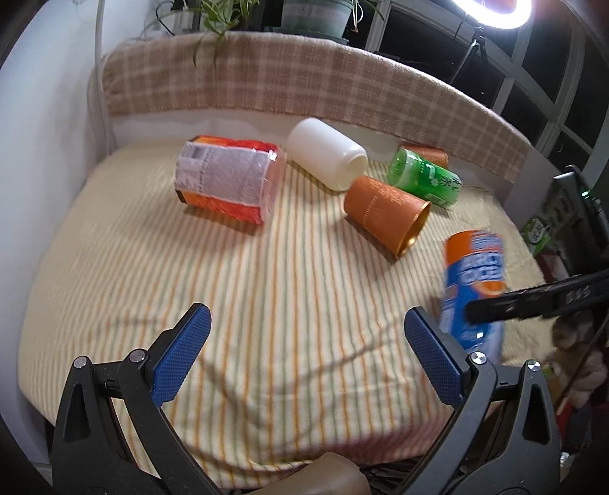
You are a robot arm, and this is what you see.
The point at (282,271) sits 21.5 cm from the camera.
From where the picture was taken, the point at (469,329) is about 14.2 cm away.
The camera depth at the point at (260,333) is 17.1 cm.
